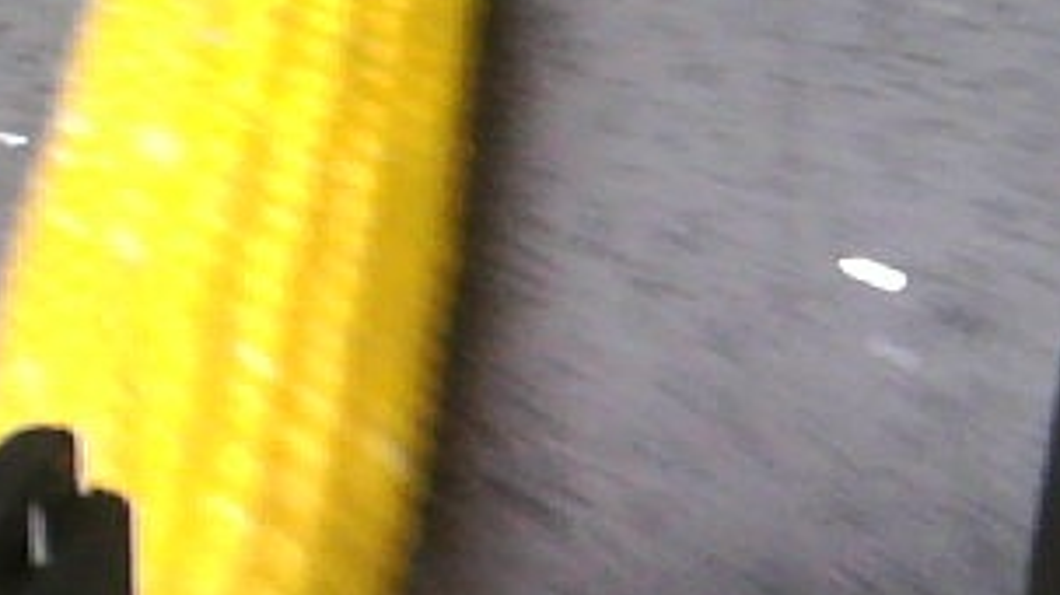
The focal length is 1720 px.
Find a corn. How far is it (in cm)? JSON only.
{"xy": [236, 243], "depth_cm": 19.9}
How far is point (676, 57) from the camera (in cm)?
25.6
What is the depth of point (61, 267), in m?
0.202
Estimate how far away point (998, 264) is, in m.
0.236
